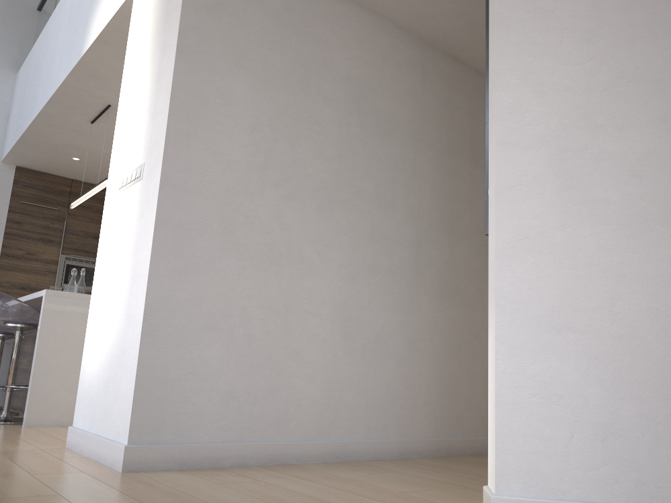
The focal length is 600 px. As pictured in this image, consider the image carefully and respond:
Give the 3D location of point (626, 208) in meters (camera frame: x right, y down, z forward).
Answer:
(0.89, -0.13, 1.82)

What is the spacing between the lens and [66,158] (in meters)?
6.27

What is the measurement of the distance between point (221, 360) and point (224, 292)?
0.97 feet

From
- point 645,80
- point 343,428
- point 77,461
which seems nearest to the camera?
point 645,80

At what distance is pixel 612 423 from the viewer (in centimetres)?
170

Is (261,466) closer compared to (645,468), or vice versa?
(645,468)

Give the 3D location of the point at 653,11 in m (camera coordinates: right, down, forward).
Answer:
(1.04, -0.78, 1.95)

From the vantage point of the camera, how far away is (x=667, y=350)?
172 centimetres

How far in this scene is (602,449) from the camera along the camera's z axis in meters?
1.69

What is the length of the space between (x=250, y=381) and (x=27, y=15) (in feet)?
20.4

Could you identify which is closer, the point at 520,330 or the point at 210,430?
the point at 520,330

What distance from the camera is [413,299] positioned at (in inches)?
133

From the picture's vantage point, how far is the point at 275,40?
301 cm

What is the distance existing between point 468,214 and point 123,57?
261 cm

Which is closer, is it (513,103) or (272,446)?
(513,103)

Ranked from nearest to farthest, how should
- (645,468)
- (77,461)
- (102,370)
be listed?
1. (645,468)
2. (77,461)
3. (102,370)

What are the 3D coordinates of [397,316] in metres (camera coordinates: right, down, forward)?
(0.34, 0.36, 3.29)

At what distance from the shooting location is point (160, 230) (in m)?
2.50

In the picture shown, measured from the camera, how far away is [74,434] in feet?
9.13

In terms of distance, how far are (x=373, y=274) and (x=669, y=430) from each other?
1.75m

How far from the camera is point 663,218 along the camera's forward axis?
70.9 inches

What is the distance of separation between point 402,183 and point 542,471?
2043 millimetres

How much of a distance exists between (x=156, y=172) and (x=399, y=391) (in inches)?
66.8
